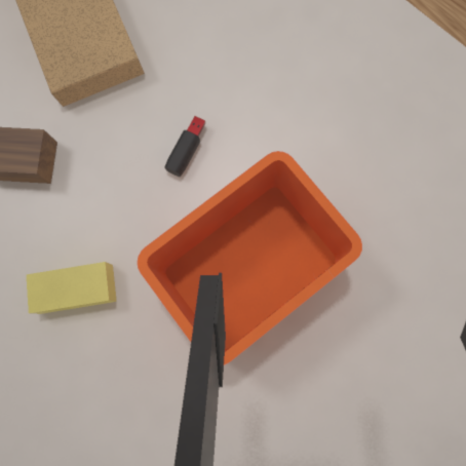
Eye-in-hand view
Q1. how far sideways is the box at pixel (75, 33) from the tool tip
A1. It comes to 5.5 inches left.

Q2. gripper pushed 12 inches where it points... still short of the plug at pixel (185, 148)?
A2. Nope

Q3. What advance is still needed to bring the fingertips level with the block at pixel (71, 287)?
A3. Around 4.9 inches to go.

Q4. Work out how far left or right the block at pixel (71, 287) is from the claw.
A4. It's 5.1 inches left.

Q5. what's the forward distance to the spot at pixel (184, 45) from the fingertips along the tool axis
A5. Estimated 10.3 inches.

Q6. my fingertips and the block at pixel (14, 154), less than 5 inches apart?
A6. Nope

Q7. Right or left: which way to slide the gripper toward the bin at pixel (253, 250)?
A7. My answer: left.

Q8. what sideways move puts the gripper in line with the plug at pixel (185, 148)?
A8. From here, 2.6 inches left.

